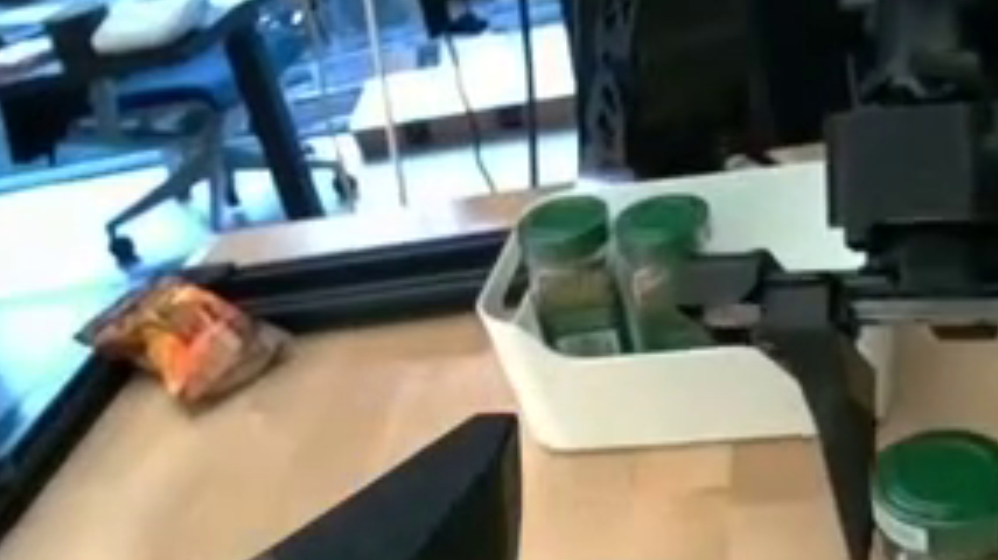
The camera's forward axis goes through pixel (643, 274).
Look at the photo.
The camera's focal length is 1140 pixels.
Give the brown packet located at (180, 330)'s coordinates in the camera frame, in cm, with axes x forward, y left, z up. (69.6, 28.5, -3.5)
